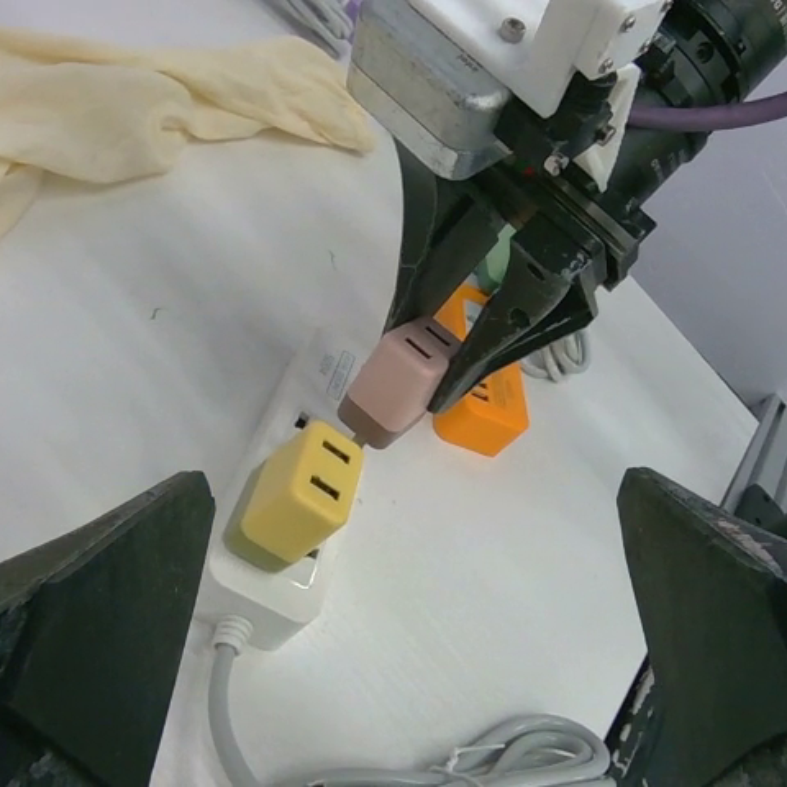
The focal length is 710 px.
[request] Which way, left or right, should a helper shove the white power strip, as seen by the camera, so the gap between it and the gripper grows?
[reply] left
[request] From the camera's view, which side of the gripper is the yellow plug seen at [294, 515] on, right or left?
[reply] left
